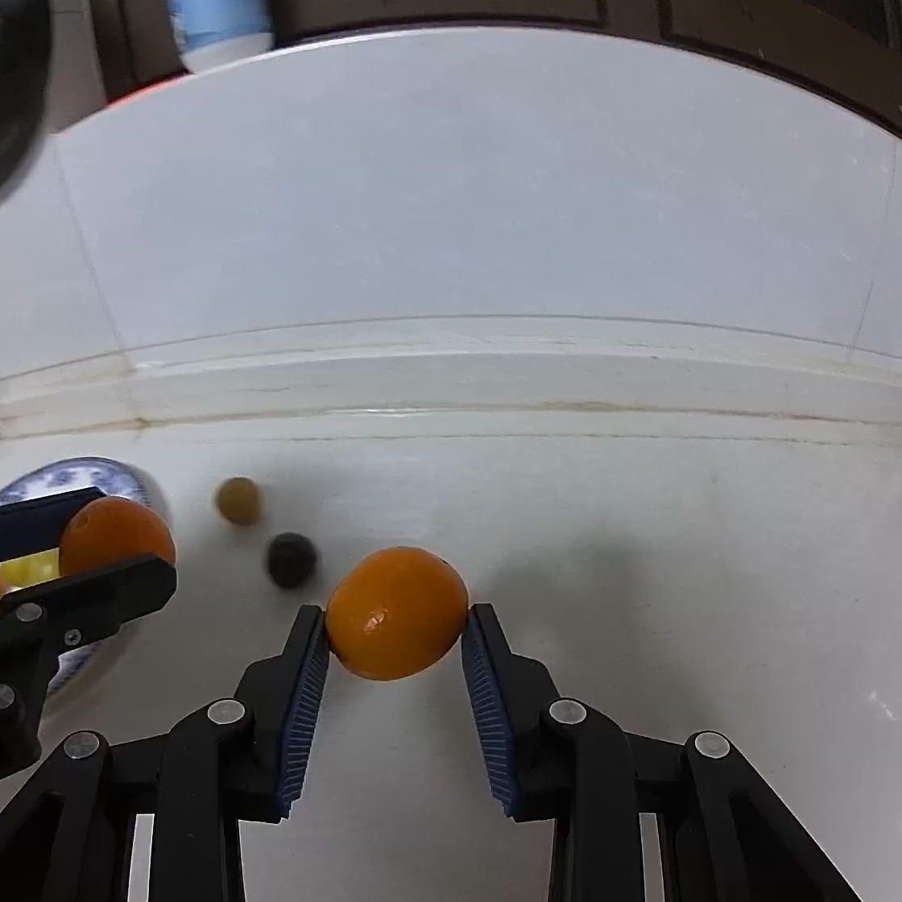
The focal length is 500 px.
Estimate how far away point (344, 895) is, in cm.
13.6
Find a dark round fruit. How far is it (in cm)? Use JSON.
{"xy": [291, 560], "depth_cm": 23.3}
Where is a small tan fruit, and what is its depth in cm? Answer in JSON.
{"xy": [237, 502], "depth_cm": 26.5}
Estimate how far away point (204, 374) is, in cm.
33.5
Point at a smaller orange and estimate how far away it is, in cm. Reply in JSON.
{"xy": [398, 622], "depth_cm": 10.7}
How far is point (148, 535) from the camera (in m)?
0.14
